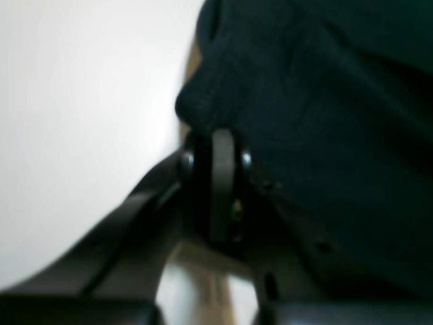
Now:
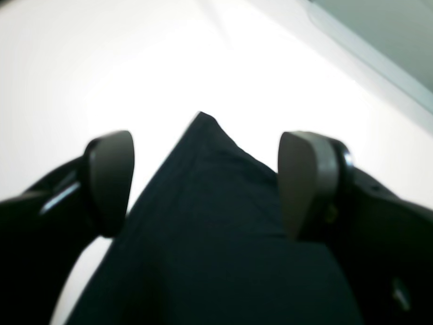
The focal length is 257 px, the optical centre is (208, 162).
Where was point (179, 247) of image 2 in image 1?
[268, 91]
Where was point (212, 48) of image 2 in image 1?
out of view
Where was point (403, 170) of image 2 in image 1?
out of view
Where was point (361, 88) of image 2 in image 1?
out of view
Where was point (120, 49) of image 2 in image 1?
out of view
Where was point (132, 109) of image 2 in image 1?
out of view
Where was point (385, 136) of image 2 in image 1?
out of view
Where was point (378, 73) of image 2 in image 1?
out of view
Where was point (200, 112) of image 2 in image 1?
out of view
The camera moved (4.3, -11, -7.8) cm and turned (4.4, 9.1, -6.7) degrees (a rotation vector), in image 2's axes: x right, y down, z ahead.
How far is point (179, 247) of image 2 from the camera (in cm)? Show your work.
Match in image 1: (268, 91)
Lens distortion: small
Corrected for the turn = (268, 91) rotated by (-4.4, -9.1, 6.7) degrees = (232, 118)
Disparity in y = 118 - 247 = -129 px
Pixels from centre = 118 - 162 = -44 px
Depth = (focal length * move down - pixels from centre * move ahead) / disparity = (257 * (-11) - (-44) * (-7.8)) / (-129) = (-2827 - 343.2) / (-129) = -3170.2 / (-129) = 24.6 cm
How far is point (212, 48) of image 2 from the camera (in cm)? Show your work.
Match in image 1: out of view, so can't triangulate
Estimated depth: about 36.4 cm
